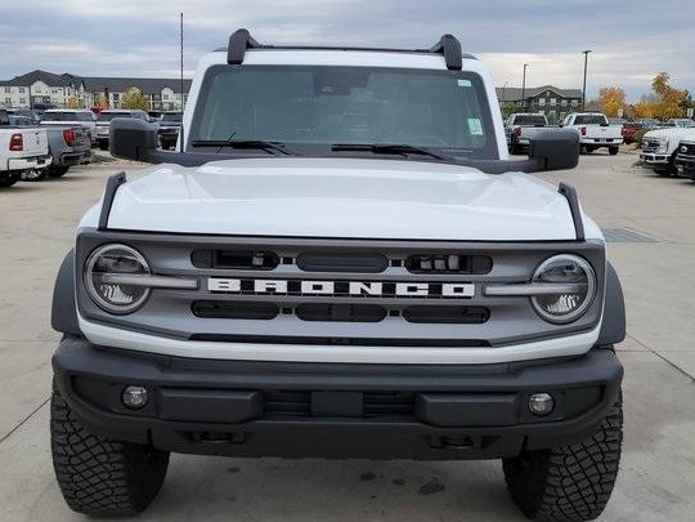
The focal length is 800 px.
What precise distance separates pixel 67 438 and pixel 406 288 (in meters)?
1.39

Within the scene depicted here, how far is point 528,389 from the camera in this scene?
2.49 m

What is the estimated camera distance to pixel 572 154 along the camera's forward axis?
3.89m

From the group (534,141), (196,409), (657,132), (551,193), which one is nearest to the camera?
(196,409)

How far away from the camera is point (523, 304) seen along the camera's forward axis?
2.59 m

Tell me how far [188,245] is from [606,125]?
35.2 m

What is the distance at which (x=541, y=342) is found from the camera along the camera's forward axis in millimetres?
2557

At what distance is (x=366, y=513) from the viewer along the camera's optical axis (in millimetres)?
3309

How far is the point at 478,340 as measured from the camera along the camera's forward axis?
2543 millimetres

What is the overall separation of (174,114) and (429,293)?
3605cm

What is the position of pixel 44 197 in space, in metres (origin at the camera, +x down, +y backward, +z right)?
(-1.22, -15.36, -5.86)

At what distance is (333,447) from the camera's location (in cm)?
255

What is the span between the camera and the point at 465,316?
2591 millimetres

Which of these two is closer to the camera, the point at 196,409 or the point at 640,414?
the point at 196,409

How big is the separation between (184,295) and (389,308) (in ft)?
2.14

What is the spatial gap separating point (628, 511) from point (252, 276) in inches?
78.5

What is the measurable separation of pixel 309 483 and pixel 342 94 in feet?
6.38

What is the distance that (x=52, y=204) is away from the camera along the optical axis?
1427 cm

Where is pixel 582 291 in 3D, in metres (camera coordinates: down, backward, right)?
(0.10, -2.61, 0.77)

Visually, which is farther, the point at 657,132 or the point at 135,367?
the point at 657,132

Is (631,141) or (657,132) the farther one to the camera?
(631,141)

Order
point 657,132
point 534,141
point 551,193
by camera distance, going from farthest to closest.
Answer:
point 657,132 → point 534,141 → point 551,193

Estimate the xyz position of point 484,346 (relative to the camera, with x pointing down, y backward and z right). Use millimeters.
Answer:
(272, -2551, 439)
